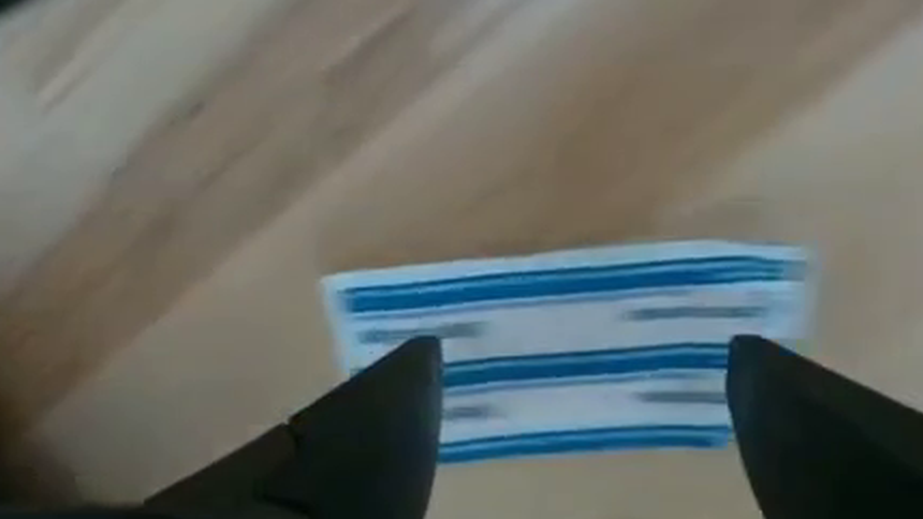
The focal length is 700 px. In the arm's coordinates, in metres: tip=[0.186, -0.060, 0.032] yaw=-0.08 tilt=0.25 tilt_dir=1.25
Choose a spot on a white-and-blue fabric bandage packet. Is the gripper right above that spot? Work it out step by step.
White-and-blue fabric bandage packet: at (587, 333)
Going straight down, the gripper lands at: (571, 336)
Offset right in the image ≈ 0.003 m
Offset up in the image ≈ 0.000 m
Image right, in the arm's axes = (cos(yaw), sin(yaw)) = (cos(-0.08), sin(-0.08)) = (0.997, -0.080)
Image up, in the arm's axes = (-sin(yaw), cos(yaw)) = (0.080, 0.997)
Move = offset right × image right + offset up × image up = 0.003 × (0.997, -0.080) + 0.000 × (0.080, 0.997) = (0.003, 0.000) m
New position = tip + move = (0.186, -0.060) + (0.003, 0.000) = (0.189, -0.060) m
Distance to move = √(0.003² + 0.000²) = 0.003 m
Lined up (within 0.02 m)? 0.003 < 0.02, so yes
